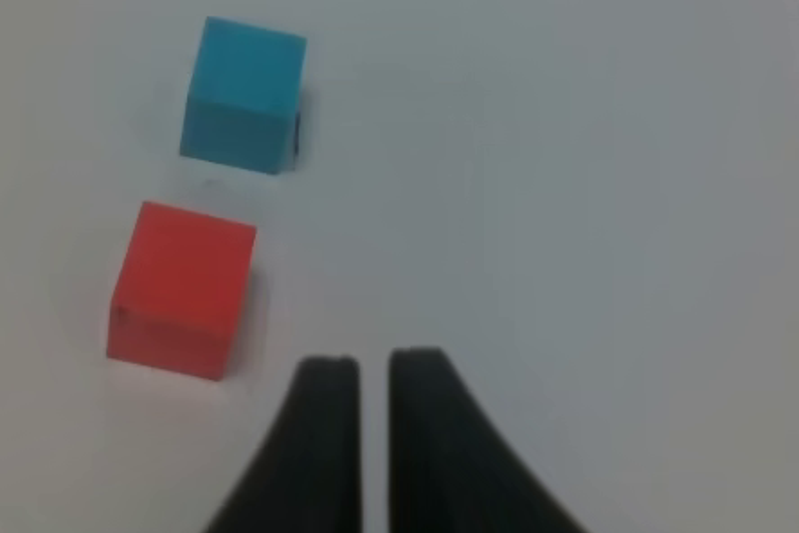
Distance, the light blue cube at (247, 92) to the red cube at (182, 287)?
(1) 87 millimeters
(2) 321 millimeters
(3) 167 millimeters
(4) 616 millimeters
(1)
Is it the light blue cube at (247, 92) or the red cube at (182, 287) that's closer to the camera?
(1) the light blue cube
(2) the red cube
(2)
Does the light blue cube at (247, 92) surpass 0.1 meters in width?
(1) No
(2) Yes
(1)
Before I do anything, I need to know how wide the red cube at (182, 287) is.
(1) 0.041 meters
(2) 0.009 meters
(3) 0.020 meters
(1)
